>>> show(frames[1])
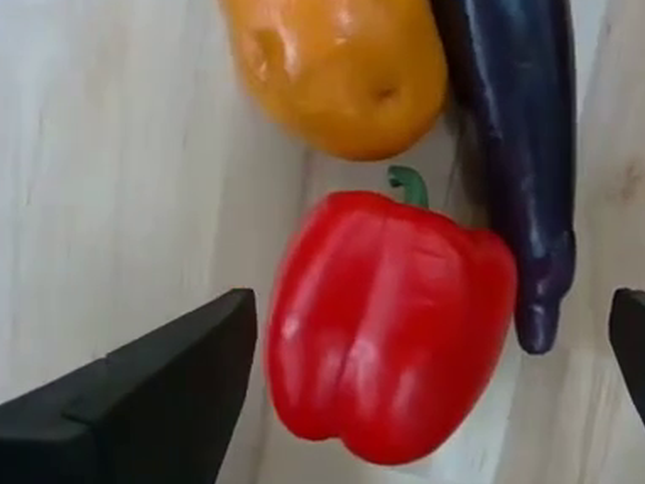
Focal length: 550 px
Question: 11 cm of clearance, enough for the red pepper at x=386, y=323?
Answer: Yes.

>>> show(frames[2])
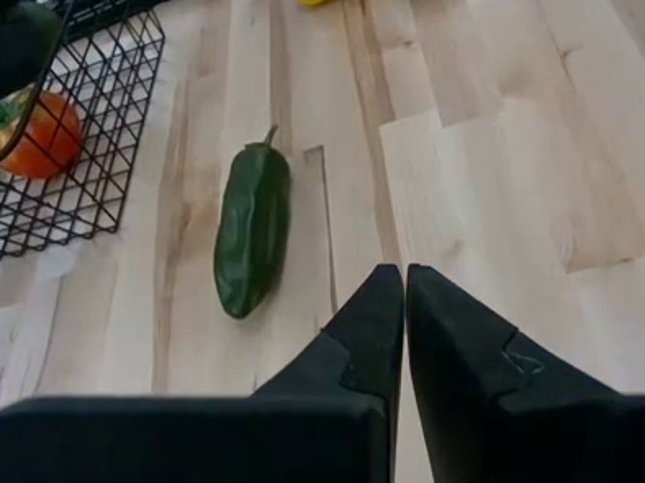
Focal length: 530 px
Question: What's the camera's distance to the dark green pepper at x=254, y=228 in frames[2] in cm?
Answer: Approximately 33.9 cm.

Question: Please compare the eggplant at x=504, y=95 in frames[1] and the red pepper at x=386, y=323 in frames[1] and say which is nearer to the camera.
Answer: The red pepper.

